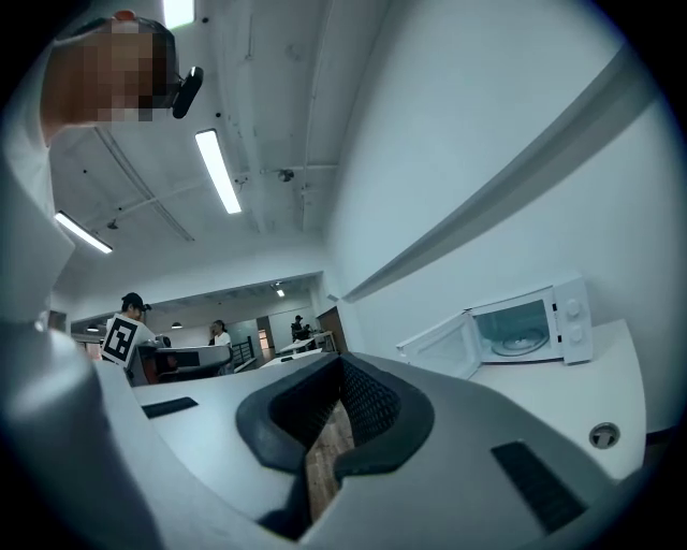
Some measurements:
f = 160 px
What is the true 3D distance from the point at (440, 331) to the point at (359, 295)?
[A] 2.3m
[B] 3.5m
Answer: A
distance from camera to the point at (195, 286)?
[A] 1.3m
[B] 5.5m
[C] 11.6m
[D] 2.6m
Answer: D
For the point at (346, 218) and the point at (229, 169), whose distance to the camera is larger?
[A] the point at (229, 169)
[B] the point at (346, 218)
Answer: B
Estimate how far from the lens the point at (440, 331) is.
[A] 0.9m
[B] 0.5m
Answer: B
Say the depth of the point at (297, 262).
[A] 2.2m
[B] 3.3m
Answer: B
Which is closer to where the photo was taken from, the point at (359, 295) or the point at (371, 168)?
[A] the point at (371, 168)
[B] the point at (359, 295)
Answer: A
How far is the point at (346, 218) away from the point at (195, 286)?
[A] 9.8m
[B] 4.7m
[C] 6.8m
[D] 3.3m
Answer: D
